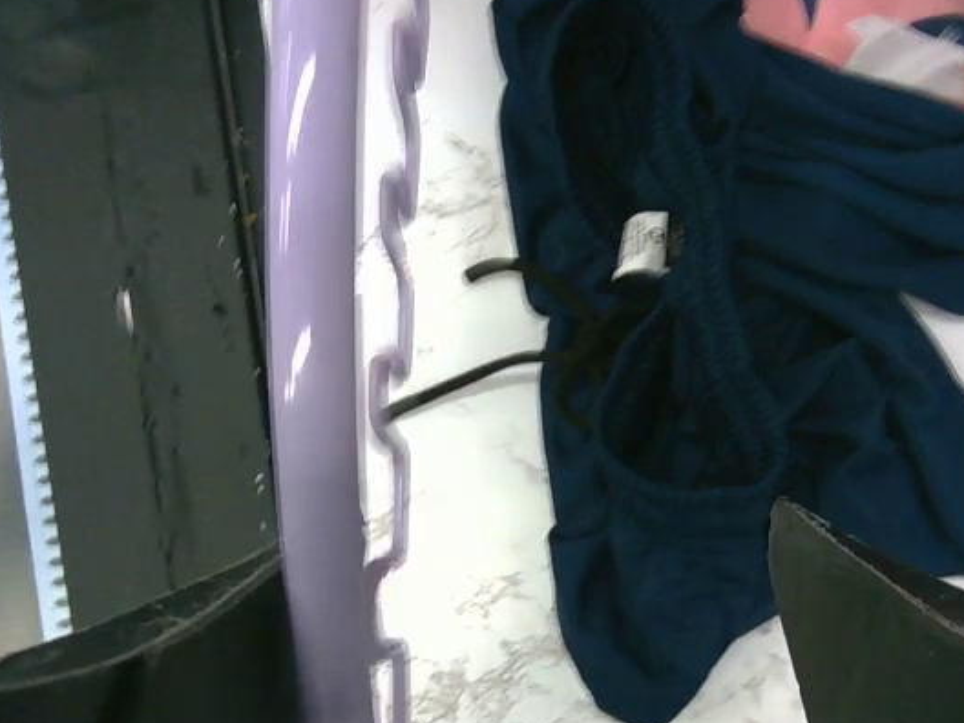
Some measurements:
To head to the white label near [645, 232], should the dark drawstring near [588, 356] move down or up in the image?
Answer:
up
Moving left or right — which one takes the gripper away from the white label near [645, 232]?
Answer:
left
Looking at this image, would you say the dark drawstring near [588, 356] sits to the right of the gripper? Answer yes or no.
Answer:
yes
